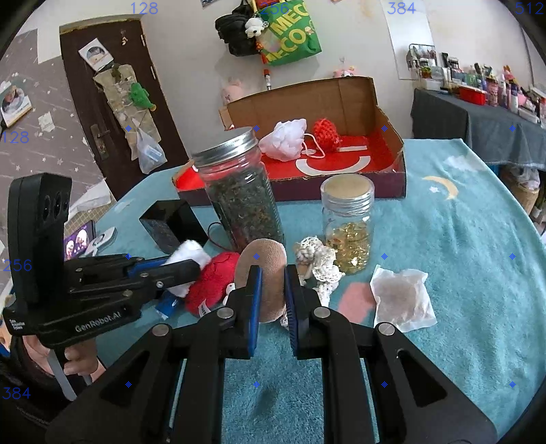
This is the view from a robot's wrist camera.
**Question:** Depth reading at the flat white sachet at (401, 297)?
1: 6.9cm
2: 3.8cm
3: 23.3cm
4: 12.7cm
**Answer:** 4

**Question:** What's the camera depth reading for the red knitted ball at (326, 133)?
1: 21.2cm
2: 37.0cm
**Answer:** 2

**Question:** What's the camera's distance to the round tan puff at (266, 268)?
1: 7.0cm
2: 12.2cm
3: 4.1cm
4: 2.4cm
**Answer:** 2

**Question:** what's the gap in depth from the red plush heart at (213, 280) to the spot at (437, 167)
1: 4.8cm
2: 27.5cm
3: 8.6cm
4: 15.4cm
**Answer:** 3

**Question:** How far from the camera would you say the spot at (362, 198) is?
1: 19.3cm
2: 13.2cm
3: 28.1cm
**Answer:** 2

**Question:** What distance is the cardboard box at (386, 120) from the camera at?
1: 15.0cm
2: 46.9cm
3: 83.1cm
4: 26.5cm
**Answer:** 4

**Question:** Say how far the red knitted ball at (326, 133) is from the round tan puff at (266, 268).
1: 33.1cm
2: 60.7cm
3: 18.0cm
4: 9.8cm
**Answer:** 1

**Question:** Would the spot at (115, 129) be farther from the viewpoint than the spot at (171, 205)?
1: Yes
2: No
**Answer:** 1

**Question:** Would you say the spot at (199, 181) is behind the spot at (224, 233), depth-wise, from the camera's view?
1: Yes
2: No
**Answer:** 1

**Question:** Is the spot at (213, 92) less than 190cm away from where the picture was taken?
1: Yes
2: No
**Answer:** 1

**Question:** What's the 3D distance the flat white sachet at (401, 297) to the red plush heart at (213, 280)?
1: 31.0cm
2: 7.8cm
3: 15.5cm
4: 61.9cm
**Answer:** 3

